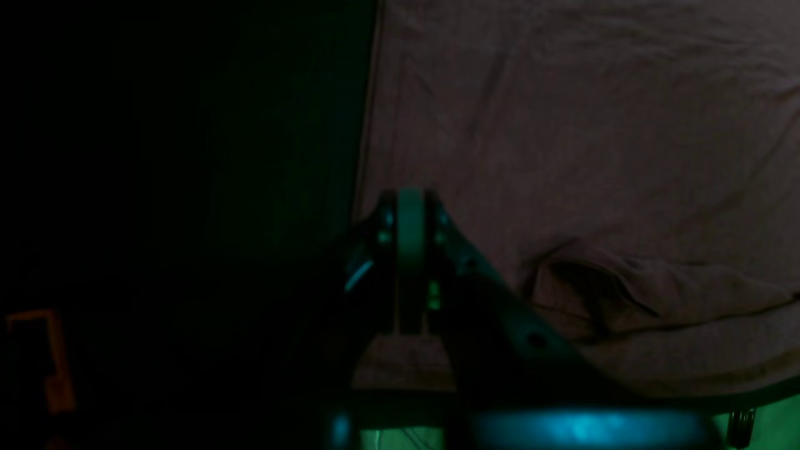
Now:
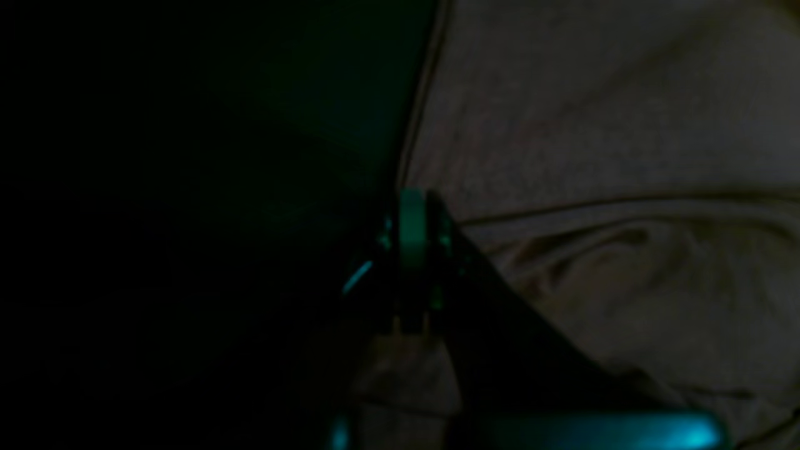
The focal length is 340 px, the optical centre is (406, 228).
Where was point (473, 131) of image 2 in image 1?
[413, 84]
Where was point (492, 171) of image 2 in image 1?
[432, 107]
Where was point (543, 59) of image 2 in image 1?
[451, 34]
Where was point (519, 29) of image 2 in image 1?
[431, 20]
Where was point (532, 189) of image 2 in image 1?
[462, 115]
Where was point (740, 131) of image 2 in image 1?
[620, 56]
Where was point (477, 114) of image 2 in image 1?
[414, 73]
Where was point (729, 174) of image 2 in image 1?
[620, 87]
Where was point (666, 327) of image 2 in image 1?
[602, 208]
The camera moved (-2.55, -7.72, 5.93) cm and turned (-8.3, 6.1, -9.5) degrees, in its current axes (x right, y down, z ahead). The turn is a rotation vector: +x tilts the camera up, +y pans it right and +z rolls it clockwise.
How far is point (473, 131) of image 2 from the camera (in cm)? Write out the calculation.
In image 1: (413, 84)
Lens distortion: small
With the camera's turn undone = (413, 84) rotated by (8.3, -6.1, 9.5) degrees = (406, 22)
Parallax in y = 22 − 131 = -109 px
Pixels from centre = 22 − 228 = -206 px
Depth = (focal length × move down − pixels from centre × move ahead) / parallax = (340 × (-7.72) − (-206) × 5.93) / (-109) = (-2624.8 − (-1221.58)) / (-109) = -1403.22 / (-109) = 12.9 cm
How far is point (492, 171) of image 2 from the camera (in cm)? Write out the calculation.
In image 1: (432, 107)
Lens distortion: small
With the camera's turn undone = (432, 107) rotated by (8.3, -6.1, 9.5) degrees = (421, 53)
Parallax in y = 53 − 171 = -118 px
Pixels from centre = 53 − 228 = -175 px
Depth = (focal length × move down − pixels from centre × move ahead) / parallax = (340 × (-7.72) − (-175) × 5.93) / (-118) = (-2624.8 − (-1037.75)) / (-118) = -1587.05 / (-118) = 13.4 cm
